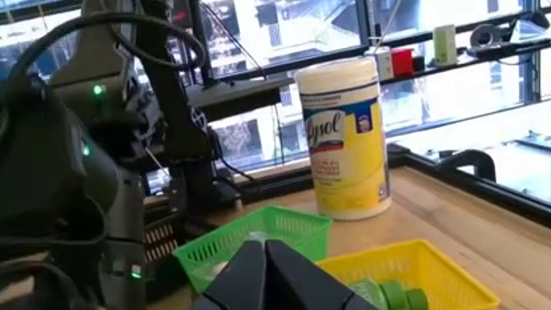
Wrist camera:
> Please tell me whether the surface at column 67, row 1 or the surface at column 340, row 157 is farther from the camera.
the surface at column 67, row 1
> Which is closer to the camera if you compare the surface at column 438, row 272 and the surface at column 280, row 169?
the surface at column 438, row 272
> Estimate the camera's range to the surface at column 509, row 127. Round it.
368cm
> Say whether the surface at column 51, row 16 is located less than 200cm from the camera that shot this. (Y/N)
N
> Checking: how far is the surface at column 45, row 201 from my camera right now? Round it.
18cm
